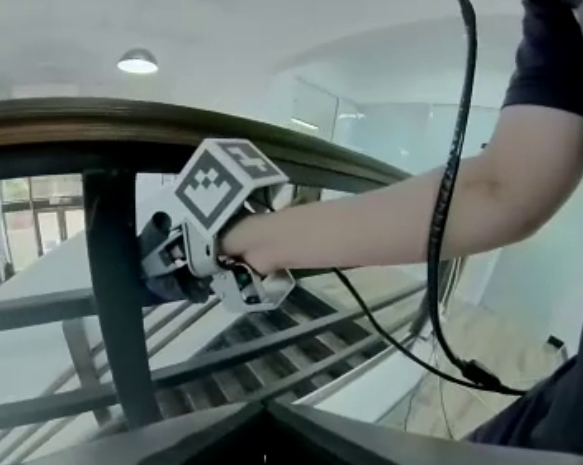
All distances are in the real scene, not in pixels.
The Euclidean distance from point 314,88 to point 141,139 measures 3.76 m.
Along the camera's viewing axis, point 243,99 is 3.19 m out.
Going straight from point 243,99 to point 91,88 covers 3.81 m.
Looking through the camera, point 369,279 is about 2.79 m away.
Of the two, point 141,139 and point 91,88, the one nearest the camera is point 141,139.
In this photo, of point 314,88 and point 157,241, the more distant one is point 314,88.
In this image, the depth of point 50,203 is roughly 5.06 m.
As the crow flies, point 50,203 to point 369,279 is 7.80 m.
